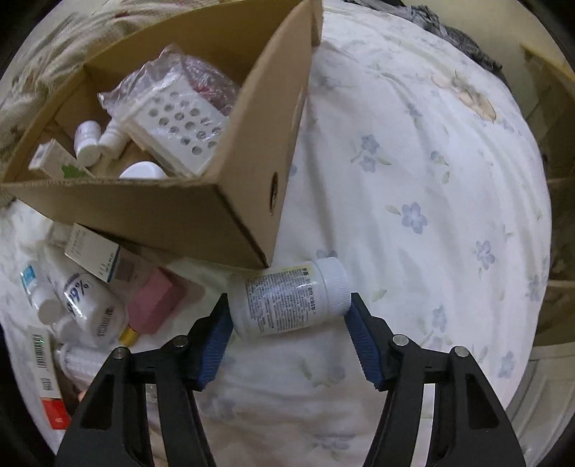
What's the straight distance from the pink block located at (155, 302) over to pixel (427, 335)?
A) 17 centimetres B) 11 centimetres C) 27 centimetres
A
What's the straight distance from the white pill bottle located at (288, 298) over to pixel (233, 382)?
A) 7 centimetres B) 18 centimetres C) 11 centimetres
A
What's the straight distance from pixel (201, 137) over to pixel (403, 278)?
A) 17 centimetres B) 27 centimetres C) 10 centimetres D) 43 centimetres
A
What's the straight distance from pixel (271, 426) over to pixel (358, 192)?
A) 78 centimetres B) 27 centimetres C) 46 centimetres D) 16 centimetres
D
i need the depth for the pink block located at (155, 302)
A) 6 centimetres B) 12 centimetres
B
